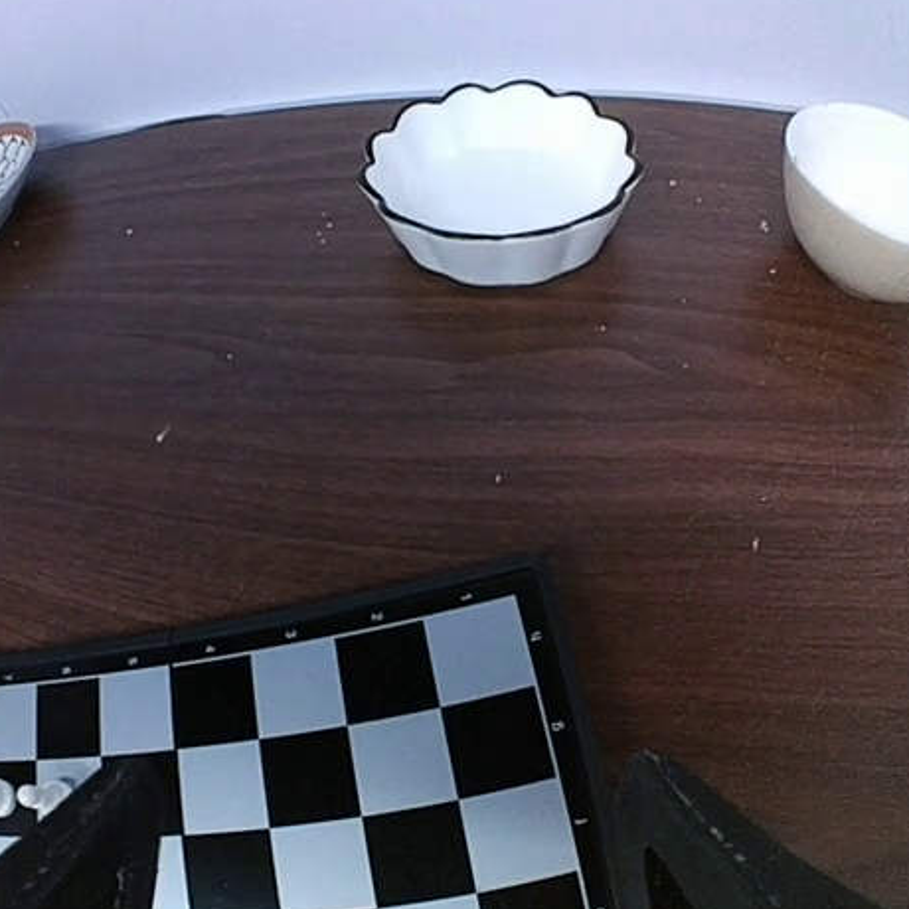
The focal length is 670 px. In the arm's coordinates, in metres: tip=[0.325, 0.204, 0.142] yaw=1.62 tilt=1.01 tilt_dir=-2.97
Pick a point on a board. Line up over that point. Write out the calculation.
Board: pixel (380, 753)
Spot straight below the gripper: (466, 816)
Gap right in the picture ≈ -0.027 m
Gap up in the picture ≈ 0.022 m
Picture right, in the arm's axes = (cos(yaw), sin(yaw)) = (cos(1.62), sin(1.62)) = (-0.049, 0.999)
Picture up, in the arm's axes = (-sin(yaw), cos(yaw)) = (-0.999, -0.049)
Move = gap right × picture right + gap up × picture up = -0.027 × (-0.049, 0.999) + 0.022 × (-0.999, -0.049) = (-0.021, -0.028) m
New position = tip + move = (0.325, 0.204) + (-0.021, -0.028) = (0.304, 0.176) m
Length of the move = √((-0.021)² + (-0.028)²) = 0.035 m
Already lined up (within 0.02 m)? 0.035 ≥ 0.02, so no
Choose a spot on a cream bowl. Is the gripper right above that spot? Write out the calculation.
Cream bowl: pixel (502, 184)
Spot straight below the gripper: (466, 816)
Gap right in the picture ≈ 0.045 m
Gap up in the picture ≈ 0.304 m
Picture right, in the arm's axes = (cos(yaw), sin(yaw)) = (cos(1.62), sin(1.62)) = (-0.049, 0.999)
Picture up, in the arm's axes = (-sin(yaw), cos(yaw)) = (-0.999, -0.049)
Move = gap right × picture right + gap up × picture up = 0.045 × (-0.049, 0.999) + 0.304 × (-0.999, -0.049) = (-0.306, 0.030) m
New position = tip + move = (0.325, 0.204) + (-0.306, 0.030) = (0.019, 0.234) m
Length of the move = √((-0.306)² + 0.030²) = 0.307 m
Lined up (within 0.02 m)? 0.307 ≥ 0.02, so no
